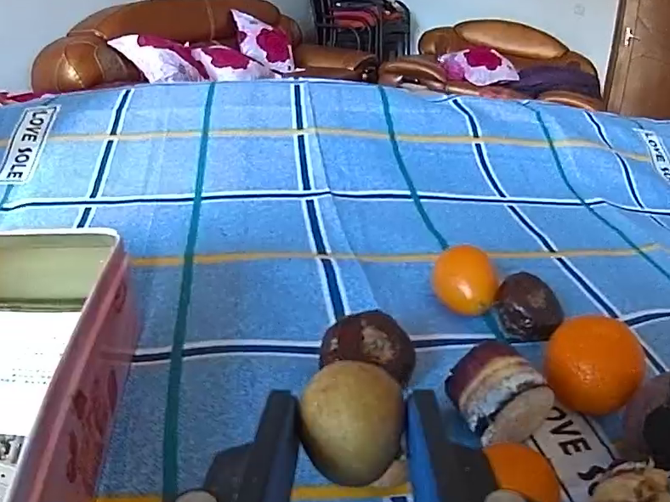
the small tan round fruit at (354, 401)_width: 0.9 inches
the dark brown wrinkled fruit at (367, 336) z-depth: 8.1 inches
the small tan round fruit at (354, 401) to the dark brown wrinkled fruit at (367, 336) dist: 3.8 inches
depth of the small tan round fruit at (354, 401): 4.3 inches
